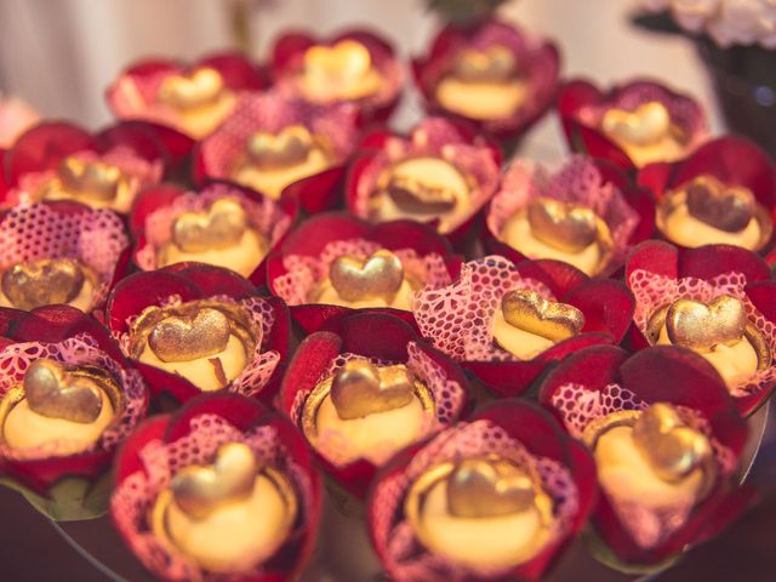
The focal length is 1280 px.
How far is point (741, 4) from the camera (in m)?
0.424
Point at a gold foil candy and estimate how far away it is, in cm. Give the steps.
Location: (370, 389)
Endpoints: (331, 393), (412, 384)
Apparent size = sqrt((412 - 331)**2 + (393 - 384)**2) = 81 px
Actual size ~ 2.2 cm
Depth = focal length * actual size / apparent size = 1280 * 2.2 / 81 = 34.8 cm
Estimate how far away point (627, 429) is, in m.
0.348
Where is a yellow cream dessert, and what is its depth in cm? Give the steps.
Location: (227, 511)
Endpoints: (152, 524), (296, 500)
Apparent size = sqrt((296 - 152)**2 + (524 - 500)**2) = 146 px
Actual size ~ 3.7 cm
Depth = focal length * actual size / apparent size = 1280 * 3.7 / 146 = 32.4 cm
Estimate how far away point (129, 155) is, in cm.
45.3
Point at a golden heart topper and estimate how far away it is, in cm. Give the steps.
Location: (489, 489)
Endpoints: (448, 490), (535, 489)
Apparent size = sqrt((535 - 448)**2 + (490 - 489)**2) = 87 px
Actual size ~ 2.2 cm
Depth = focal length * actual size / apparent size = 1280 * 2.2 / 87 = 32.4 cm
